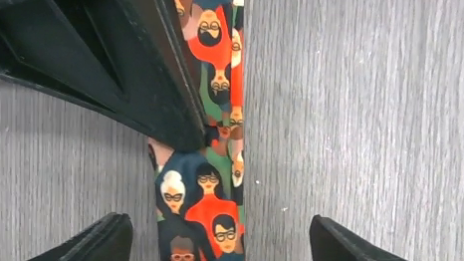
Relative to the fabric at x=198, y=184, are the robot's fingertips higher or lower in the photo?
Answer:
Lower.
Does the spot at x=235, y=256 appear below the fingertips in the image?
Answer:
Yes.
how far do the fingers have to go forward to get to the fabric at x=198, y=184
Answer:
2.6cm.
